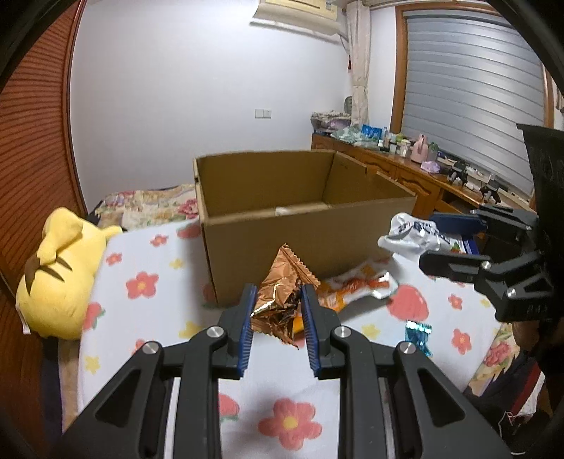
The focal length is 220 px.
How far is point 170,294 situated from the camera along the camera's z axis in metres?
0.254

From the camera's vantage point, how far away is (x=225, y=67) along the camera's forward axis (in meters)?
1.480

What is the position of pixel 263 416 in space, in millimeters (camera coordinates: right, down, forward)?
(-15, 166, 146)

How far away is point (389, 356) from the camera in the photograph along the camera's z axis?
0.219ft

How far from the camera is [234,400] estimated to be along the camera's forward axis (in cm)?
15.7

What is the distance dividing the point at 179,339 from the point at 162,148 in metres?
1.954

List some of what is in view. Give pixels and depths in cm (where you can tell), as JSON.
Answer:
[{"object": "cluttered wooden dresser", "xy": [405, 166], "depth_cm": 127.9}, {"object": "crinkled copper foil snack packet", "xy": [282, 297], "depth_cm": 11.6}, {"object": "sheet", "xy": [148, 282], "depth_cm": 26.4}, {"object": "white bag", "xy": [412, 237], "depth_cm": 13.8}, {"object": "open cardboard box", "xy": [282, 226], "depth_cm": 20.8}, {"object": "yellow plush toy", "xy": [60, 275]}]

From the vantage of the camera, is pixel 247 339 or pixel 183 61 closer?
pixel 247 339

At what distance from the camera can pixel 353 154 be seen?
1736mm

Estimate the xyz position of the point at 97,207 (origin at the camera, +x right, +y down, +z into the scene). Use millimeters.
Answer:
(-1086, -161, 935)

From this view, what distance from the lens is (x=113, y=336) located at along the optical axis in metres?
0.183

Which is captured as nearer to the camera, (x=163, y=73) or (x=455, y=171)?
(x=455, y=171)

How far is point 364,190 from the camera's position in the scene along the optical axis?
1.265 feet

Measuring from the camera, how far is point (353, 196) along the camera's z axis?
0.414 m

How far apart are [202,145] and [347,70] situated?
1.862 m

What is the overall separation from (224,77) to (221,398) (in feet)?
7.005

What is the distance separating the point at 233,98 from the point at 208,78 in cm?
31.6
